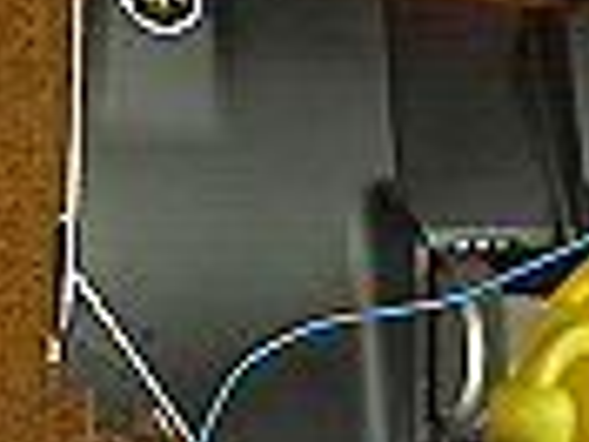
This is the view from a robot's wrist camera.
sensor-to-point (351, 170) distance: 18.2 inches
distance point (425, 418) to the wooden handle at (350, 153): can't see any wooden handle
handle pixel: (465, 351)
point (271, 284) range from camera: 17.2 inches
